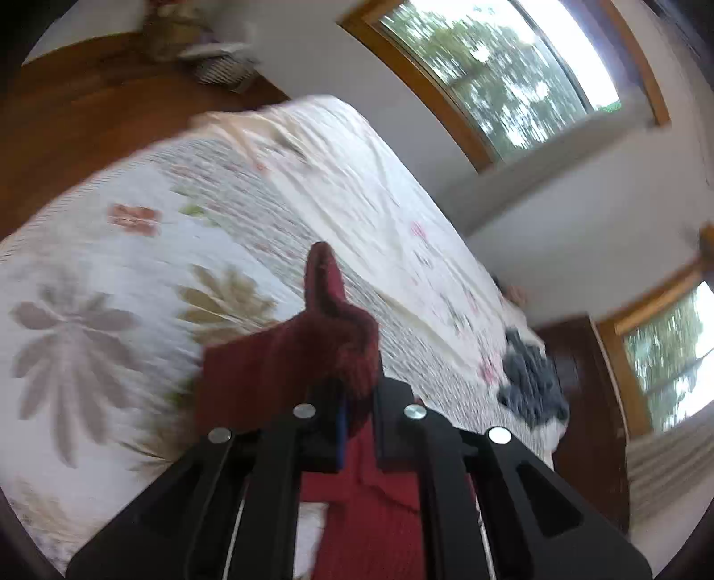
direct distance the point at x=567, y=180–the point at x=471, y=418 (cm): 169
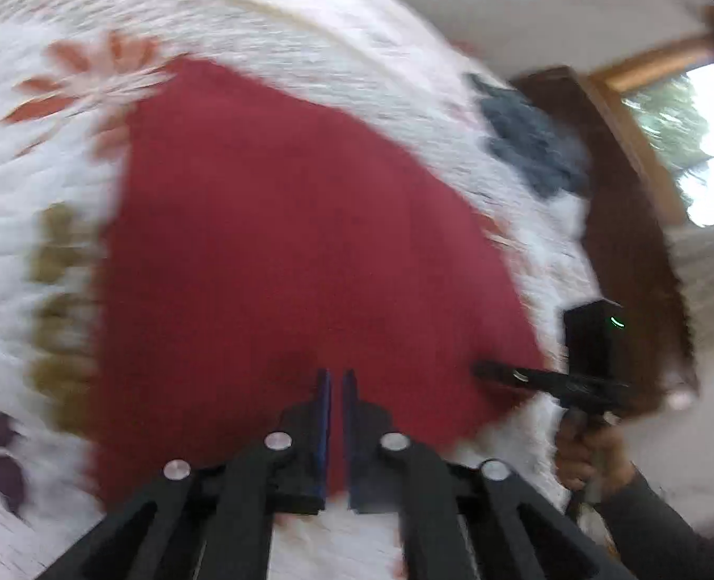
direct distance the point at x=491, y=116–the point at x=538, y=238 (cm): 43
